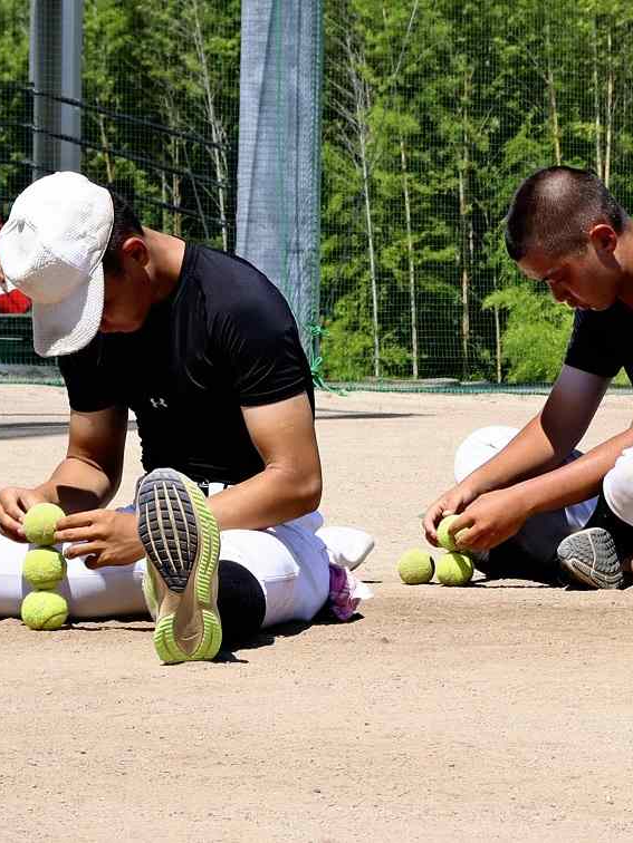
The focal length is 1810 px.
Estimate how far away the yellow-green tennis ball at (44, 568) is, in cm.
446.1
